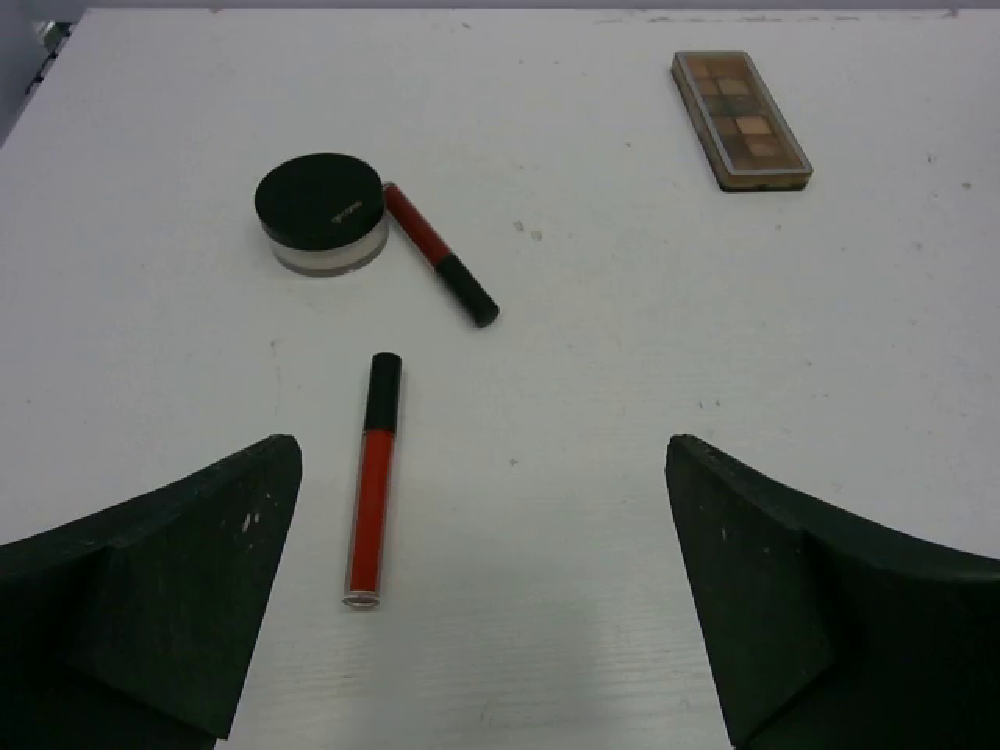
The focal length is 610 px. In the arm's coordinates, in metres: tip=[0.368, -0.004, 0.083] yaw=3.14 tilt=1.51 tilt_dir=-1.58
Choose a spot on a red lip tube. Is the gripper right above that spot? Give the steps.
Red lip tube: at (372, 477)
Where the gripper would land: (483, 572)
Offset right in the picture ≈ -0.042 m
Offset up in the picture ≈ 0.032 m
Picture right, in the arm's axes = (cos(yaw), sin(yaw)) = (cos(3.14), sin(3.14)) = (-1.000, 0.002)
Picture up, in the arm's axes = (-sin(yaw), cos(yaw)) = (-0.002, -1.000)
Move = offset right × picture right + offset up × picture up = -0.042 × (-1.000, 0.002) + 0.032 × (-0.002, -1.000) = (0.042, -0.032) m
Target = tip + move = (0.368, -0.004) + (0.042, -0.032) = (0.410, -0.036) m
Length of the move = √(0.042² + (-0.032)²) = 0.053 m
Lined up (within 0.02 m)? 0.053 ≥ 0.02, so no
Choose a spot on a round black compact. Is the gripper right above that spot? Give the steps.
Round black compact: at (321, 210)
Where the gripper would land: (483, 572)
Offset right in the picture ≈ -0.079 m
Offset up in the picture ≈ 0.161 m
Picture right, in the arm's axes = (cos(yaw), sin(yaw)) = (cos(3.14), sin(3.14)) = (-1.000, 0.002)
Picture up, in the arm's axes = (-sin(yaw), cos(yaw)) = (-0.002, -1.000)
Move = offset right × picture right + offset up × picture up = -0.079 × (-1.000, 0.002) + 0.161 × (-0.002, -1.000) = (0.079, -0.161) m
Target = tip + move = (0.368, -0.004) + (0.079, -0.161) = (0.447, -0.165) m
Length of the move = √(0.079² + (-0.161)²) = 0.179 m
Lined up (within 0.02 m)? 0.179 ≥ 0.02, so no
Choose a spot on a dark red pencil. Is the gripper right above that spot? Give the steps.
Dark red pencil: at (444, 272)
Where the gripper would land: (483, 572)
Offset right in the picture ≈ -0.020 m
Offset up in the picture ≈ 0.139 m
Picture right, in the arm's axes = (cos(yaw), sin(yaw)) = (cos(3.14), sin(3.14)) = (-1.000, 0.002)
Picture up, in the arm's axes = (-sin(yaw), cos(yaw)) = (-0.002, -1.000)
Move = offset right × picture right + offset up × picture up = -0.020 × (-1.000, 0.002) + 0.139 × (-0.002, -1.000) = (0.020, -0.139) m
Target = tip + move = (0.368, -0.004) + (0.020, -0.139) = (0.388, -0.143) m
Length of the move = √(0.020² + (-0.139)²) = 0.140 m
Lined up (within 0.02 m)? 0.140 ≥ 0.02, so no
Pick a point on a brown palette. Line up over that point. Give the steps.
Brown palette: at (741, 119)
Where the gripper would land: (483, 572)
Offset right in the picture ≈ 0.155 m
Offset up in the picture ≈ 0.275 m
Picture right, in the arm's axes = (cos(yaw), sin(yaw)) = (cos(3.14), sin(3.14)) = (-1.000, 0.002)
Picture up, in the arm's axes = (-sin(yaw), cos(yaw)) = (-0.002, -1.000)
Move = offset right × picture right + offset up × picture up = 0.155 × (-1.000, 0.002) + 0.275 × (-0.002, -1.000) = (-0.156, -0.275) m
Target = tip + move = (0.368, -0.004) + (-0.156, -0.275) = (0.212, -0.279) m
Length of the move = √((-0.156)² + (-0.275)²) = 0.316 m
Lined up to begin with (within 0.02 m)? 0.316 ≥ 0.02, so no
